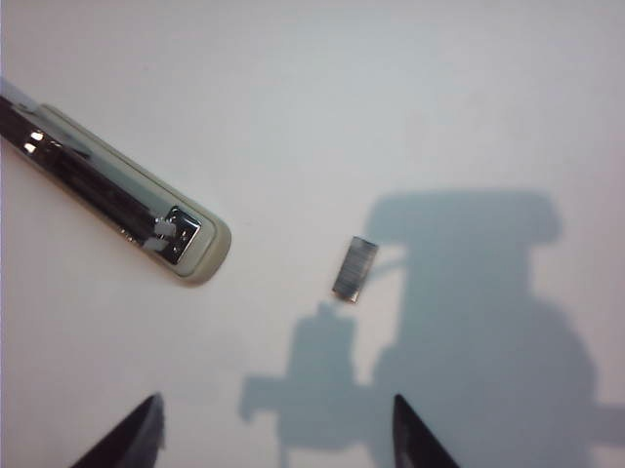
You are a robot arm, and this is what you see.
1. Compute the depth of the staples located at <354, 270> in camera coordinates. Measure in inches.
8.5 inches
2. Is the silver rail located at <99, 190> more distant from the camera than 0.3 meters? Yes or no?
No
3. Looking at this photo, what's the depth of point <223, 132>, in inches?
9.8 inches
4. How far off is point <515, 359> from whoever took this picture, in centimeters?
19.3 centimeters
